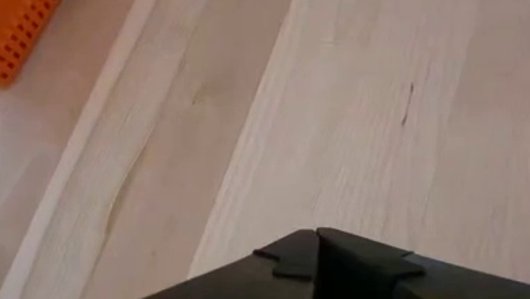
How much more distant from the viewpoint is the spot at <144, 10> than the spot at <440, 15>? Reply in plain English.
The spot at <144, 10> sits 4.8 cm further back.

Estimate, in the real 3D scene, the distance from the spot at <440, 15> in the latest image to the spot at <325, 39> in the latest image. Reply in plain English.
Somewhere around 5.8 cm.

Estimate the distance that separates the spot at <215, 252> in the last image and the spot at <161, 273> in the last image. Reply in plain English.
I'd say 2.8 cm.

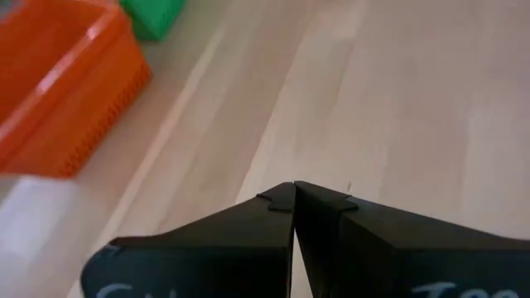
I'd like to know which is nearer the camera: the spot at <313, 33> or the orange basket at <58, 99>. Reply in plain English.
Closer: the orange basket at <58, 99>

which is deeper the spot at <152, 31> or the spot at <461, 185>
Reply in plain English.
The spot at <152, 31>, by depth.

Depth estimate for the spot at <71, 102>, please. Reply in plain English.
Approximately 20.1 cm.

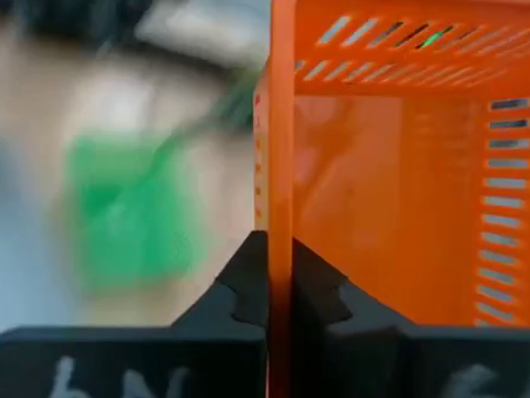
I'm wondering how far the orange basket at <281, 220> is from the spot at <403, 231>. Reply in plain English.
~14.1 cm

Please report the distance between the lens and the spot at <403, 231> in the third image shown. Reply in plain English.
Its depth is about 20.6 cm.

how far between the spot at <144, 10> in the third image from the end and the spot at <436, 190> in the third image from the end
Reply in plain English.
Looks like 19.5 cm.

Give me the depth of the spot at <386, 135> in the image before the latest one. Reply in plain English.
19.6 cm, roughly.

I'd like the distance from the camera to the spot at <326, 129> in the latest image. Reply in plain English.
The camera is 19.3 cm from the spot at <326, 129> in the latest image.

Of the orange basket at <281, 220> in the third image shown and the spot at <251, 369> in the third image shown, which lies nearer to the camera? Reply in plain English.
The closer one is the spot at <251, 369> in the third image shown.

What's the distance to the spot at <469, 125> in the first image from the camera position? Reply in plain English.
Close to 20.2 cm.

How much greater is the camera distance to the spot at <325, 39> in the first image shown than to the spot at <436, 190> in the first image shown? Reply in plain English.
The spot at <325, 39> in the first image shown is 4.2 cm farther back.

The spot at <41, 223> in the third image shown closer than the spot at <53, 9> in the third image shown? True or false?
true

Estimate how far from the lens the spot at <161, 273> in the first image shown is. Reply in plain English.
Around 21.2 cm.

